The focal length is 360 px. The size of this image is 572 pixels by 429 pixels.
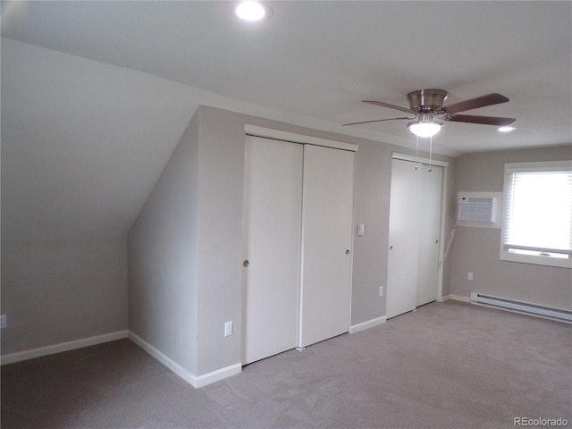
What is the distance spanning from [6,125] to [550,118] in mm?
4180

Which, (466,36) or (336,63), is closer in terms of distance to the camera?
(466,36)

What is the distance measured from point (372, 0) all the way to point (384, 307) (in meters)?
3.71

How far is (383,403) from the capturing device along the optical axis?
261cm

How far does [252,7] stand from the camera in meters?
1.46

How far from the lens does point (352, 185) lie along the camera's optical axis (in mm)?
3904

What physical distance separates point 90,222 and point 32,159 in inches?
36.9

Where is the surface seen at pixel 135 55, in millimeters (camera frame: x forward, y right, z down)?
(2016, -848, -894)

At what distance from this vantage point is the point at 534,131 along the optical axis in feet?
12.3

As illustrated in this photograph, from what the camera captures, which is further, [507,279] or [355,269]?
[507,279]

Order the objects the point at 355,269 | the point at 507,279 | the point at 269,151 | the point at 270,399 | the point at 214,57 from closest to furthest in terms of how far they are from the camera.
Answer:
the point at 214,57, the point at 270,399, the point at 269,151, the point at 355,269, the point at 507,279

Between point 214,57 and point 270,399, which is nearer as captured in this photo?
point 214,57

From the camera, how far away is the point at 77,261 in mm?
3436

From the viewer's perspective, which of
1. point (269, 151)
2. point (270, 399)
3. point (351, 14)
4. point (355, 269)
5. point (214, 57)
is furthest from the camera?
point (355, 269)

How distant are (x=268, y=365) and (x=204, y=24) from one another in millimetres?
2698

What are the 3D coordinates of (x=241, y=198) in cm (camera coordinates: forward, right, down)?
(296, -37, -13)

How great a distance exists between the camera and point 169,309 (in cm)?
308

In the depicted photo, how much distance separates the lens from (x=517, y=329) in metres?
4.26

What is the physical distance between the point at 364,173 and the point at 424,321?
6.66ft

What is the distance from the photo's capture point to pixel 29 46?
1893mm

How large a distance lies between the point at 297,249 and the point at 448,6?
243cm

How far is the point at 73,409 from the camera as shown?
245cm

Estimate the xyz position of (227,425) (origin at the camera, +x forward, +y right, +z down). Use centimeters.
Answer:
(231, -38, 137)
